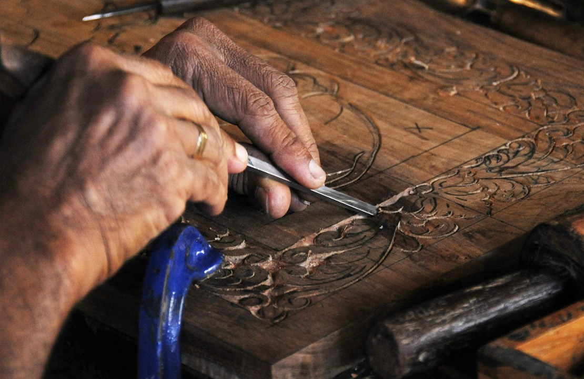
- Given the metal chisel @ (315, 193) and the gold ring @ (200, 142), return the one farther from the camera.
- the metal chisel
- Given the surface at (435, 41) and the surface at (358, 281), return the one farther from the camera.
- the surface at (435, 41)
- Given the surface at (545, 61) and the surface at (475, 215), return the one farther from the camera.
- the surface at (545, 61)
